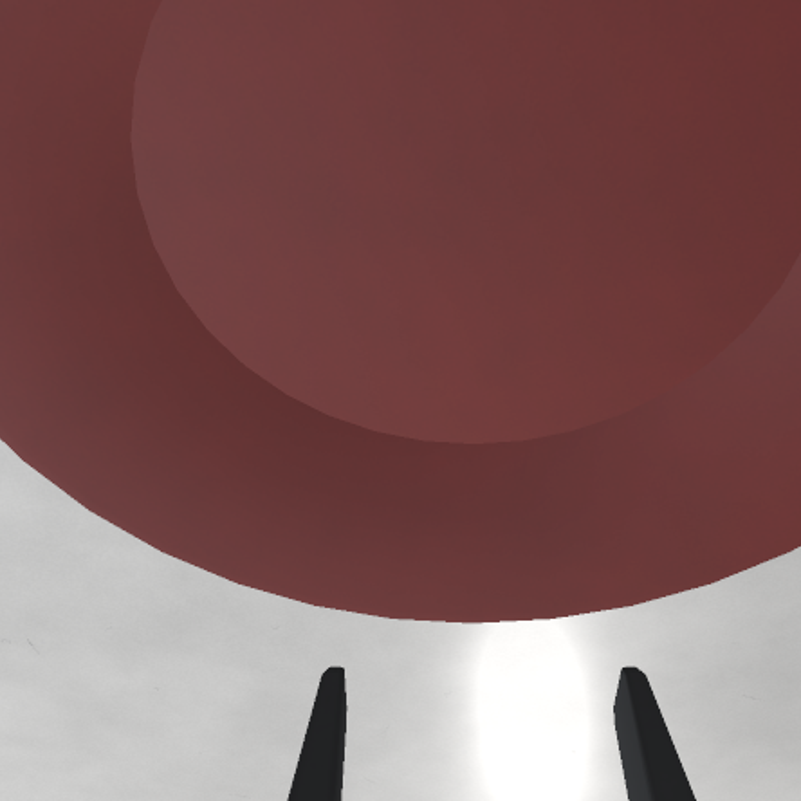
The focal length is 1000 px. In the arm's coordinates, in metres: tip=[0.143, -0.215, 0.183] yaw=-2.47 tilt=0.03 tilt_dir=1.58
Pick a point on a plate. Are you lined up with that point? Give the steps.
Plate: pixel (441, 240)
Going straight down, the gripper lands at: (462, 189)
Offset right in the image ≈ -0.004 m
Offset up in the image ≈ -0.011 m
Image right, in the arm's axes = (cos(yaw), sin(yaw)) = (cos(-2.47), sin(-2.47)) = (-0.783, -0.622)
Image up, in the arm's axes = (-sin(yaw), cos(yaw)) = (0.622, -0.783)
Move = offset right × image right + offset up × image up = -0.004 × (-0.783, -0.622) + (-0.011) × (0.622, -0.783) = (-0.004, 0.011) m
Target = tip + move = (0.143, -0.215) + (-0.004, 0.011) = (0.139, -0.204) m
Length of the move = √((-0.004)² + 0.011²) = 0.012 m
Lined up (within 0.02 m)? 0.012 < 0.02, so yes
